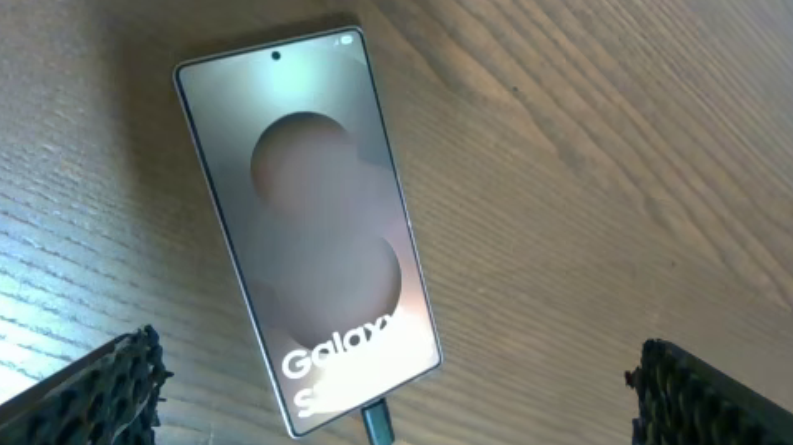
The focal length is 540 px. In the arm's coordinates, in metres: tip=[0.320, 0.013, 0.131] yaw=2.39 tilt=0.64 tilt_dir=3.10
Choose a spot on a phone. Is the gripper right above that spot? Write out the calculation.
Phone: at (279, 97)
Where the gripper would land: (239, 246)
Gap right in the picture: about 0.015 m
Gap up in the picture: about 0.058 m
Picture right, in the arm's axes = (cos(yaw), sin(yaw)) = (cos(2.39), sin(2.39)) = (-0.731, 0.683)
Picture up, in the arm's axes = (-sin(yaw), cos(yaw)) = (-0.683, -0.731)
Move = gap right * picture right + gap up * picture up = 0.015 * (-0.731, 0.683) + 0.058 * (-0.683, -0.731) = (-0.051, -0.032) m
New position = tip + move = (0.320, 0.013) + (-0.051, -0.032) = (0.269, -0.019) m
Length of the move = sqrt((-0.051)^2 + (-0.032)^2) = 0.060 m
Lined up (within 0.02 m)? 0.060 >= 0.02, so no
